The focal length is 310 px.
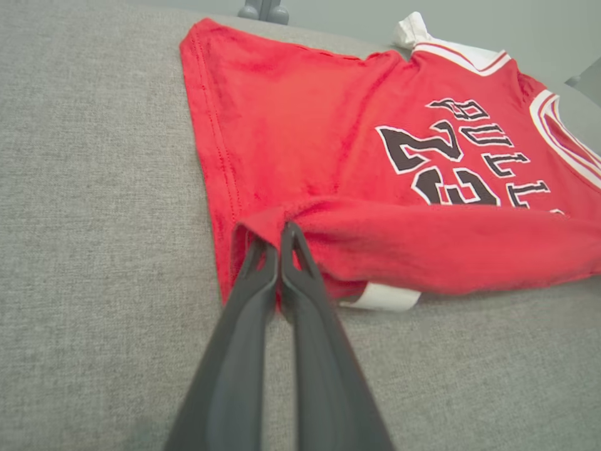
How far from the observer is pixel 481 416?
6.76 inches

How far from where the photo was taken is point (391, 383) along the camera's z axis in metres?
0.161

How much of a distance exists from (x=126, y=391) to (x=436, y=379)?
153 millimetres

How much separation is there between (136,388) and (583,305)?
0.296m

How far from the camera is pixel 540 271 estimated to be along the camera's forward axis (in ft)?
0.642

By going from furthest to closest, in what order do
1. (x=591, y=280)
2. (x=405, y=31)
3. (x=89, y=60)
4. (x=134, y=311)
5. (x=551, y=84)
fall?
(x=551, y=84), (x=405, y=31), (x=591, y=280), (x=89, y=60), (x=134, y=311)

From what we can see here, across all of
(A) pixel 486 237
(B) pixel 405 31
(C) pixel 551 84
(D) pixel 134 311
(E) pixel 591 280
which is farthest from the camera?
(C) pixel 551 84

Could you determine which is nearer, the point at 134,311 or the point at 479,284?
the point at 134,311

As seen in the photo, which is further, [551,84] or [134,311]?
[551,84]

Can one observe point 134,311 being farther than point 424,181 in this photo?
No

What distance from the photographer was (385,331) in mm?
172

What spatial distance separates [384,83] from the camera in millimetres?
287

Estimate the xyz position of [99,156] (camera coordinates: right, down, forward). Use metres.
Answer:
(-0.116, -0.040, 0.164)

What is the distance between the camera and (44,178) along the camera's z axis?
0.483 feet

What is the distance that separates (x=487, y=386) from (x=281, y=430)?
121 millimetres

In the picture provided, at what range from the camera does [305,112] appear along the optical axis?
0.762 feet

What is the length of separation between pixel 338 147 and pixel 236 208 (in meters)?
0.098

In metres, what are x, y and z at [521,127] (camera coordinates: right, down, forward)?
(0.228, -0.101, 0.326)

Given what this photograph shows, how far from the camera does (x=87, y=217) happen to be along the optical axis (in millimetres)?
146

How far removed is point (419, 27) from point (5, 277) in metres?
0.436

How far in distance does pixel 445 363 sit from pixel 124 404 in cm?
16.2

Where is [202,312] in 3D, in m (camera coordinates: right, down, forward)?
(-0.047, 0.042, 0.145)

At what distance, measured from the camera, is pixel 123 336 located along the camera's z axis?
5.09 inches
